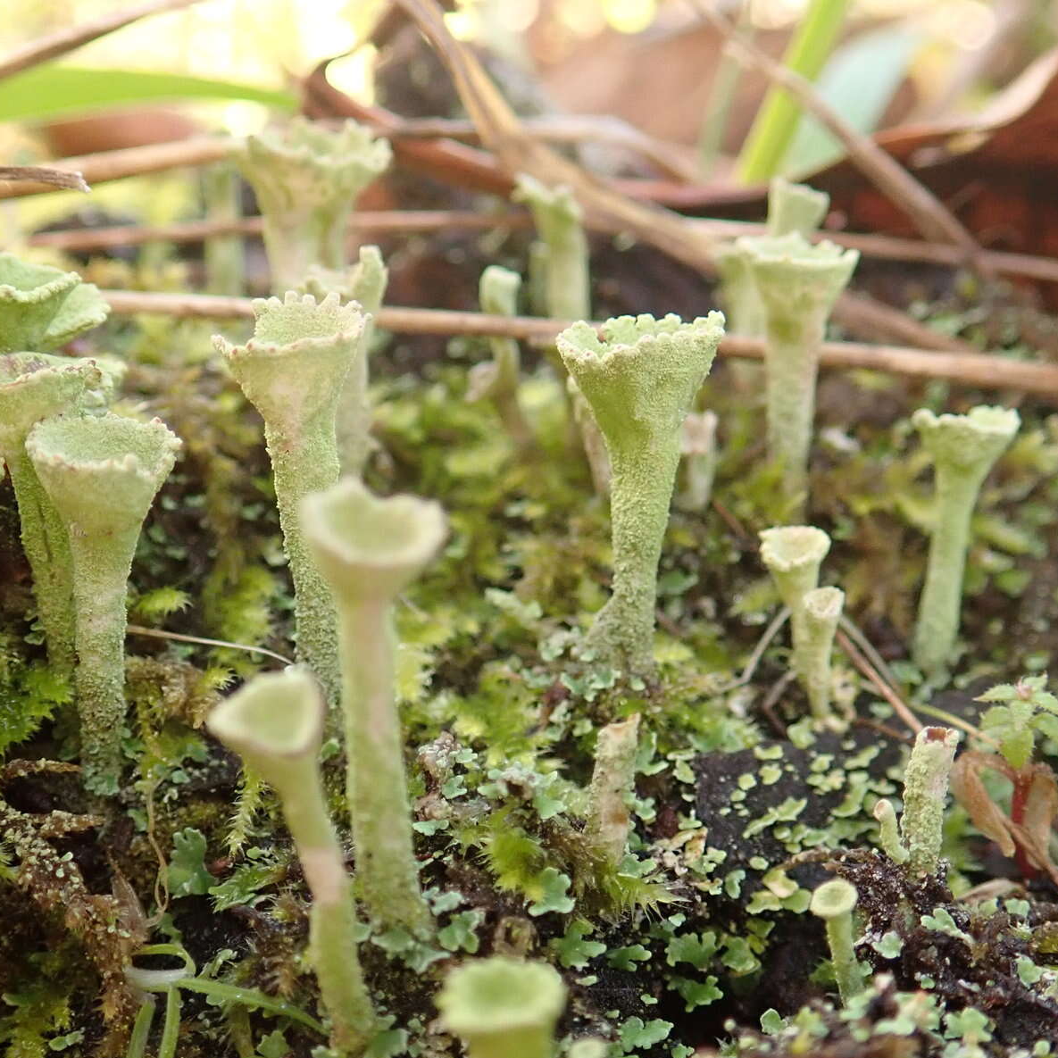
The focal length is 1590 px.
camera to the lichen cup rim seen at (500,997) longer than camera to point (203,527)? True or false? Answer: False
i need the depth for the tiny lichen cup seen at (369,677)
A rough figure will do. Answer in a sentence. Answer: From the viewpoint of this photo, the tiny lichen cup seen at (369,677) is 6 cm away.
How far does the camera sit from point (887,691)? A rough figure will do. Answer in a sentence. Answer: Point (887,691) lies at roughly 9 cm from the camera.
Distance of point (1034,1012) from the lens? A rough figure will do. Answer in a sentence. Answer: The estimated depth of point (1034,1012) from the camera is 7 cm.
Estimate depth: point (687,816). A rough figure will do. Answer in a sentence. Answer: Point (687,816) has a depth from the camera of 8 cm.
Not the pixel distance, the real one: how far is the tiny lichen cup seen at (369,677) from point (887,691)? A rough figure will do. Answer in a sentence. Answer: The tiny lichen cup seen at (369,677) and point (887,691) are 4 cm apart.
